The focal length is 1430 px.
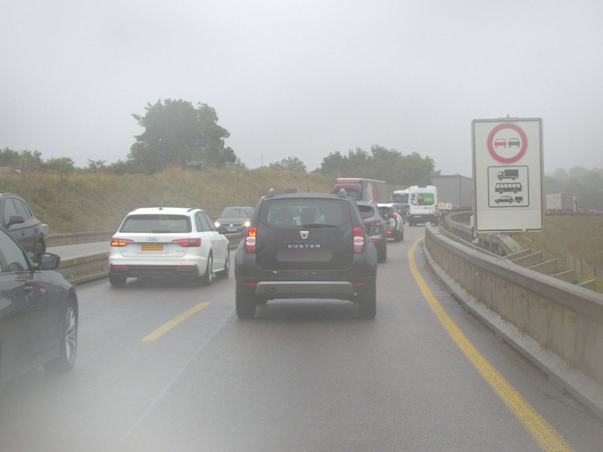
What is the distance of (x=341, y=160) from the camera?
83.6ft

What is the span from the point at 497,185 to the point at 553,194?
99 cm

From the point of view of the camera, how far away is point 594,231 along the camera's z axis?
2491cm

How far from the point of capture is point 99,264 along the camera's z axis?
24506mm

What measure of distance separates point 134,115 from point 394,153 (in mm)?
4640

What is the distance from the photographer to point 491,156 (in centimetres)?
2520

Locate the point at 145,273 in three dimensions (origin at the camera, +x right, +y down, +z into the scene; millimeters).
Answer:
(-2665, 811, 24492)

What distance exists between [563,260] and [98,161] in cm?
826

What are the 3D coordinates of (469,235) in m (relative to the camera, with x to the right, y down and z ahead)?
(2.99, 0.16, 25.28)

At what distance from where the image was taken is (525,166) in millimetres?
25125

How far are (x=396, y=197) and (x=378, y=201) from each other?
331mm

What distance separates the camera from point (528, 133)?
82.5ft

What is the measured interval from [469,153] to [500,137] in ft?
2.02

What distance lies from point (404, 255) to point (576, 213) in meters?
3.10

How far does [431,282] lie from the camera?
2537cm

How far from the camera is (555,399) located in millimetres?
24866

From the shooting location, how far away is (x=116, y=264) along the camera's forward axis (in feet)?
80.5

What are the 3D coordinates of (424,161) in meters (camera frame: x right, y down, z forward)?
(2.19, -1.15, 25.37)
